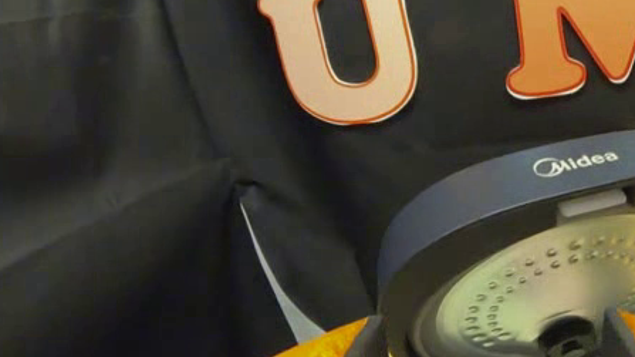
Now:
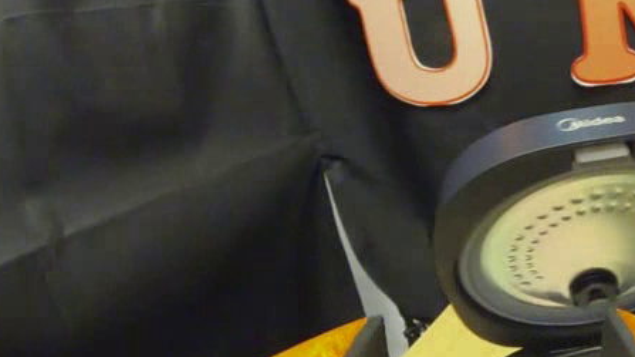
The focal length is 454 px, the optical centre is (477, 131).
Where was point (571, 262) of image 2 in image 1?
[542, 314]
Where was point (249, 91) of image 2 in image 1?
[155, 112]
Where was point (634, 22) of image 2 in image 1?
[574, 28]
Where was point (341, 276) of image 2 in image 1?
[269, 311]
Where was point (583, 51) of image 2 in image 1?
[518, 61]
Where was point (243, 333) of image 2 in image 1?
out of view
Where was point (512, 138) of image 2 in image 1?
[477, 183]
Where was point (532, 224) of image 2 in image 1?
[497, 282]
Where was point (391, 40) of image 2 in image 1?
[306, 53]
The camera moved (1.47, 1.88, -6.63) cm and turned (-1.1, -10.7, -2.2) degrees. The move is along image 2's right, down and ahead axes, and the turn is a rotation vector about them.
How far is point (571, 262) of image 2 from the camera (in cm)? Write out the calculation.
Match in image 1: (542, 314)
Lens distortion: too large to triangulate
Estimated depth ≈ 32.4 cm
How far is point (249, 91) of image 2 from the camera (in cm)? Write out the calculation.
Match in image 1: (155, 112)
Lens distortion: too large to triangulate
Estimated depth ≈ 87.5 cm
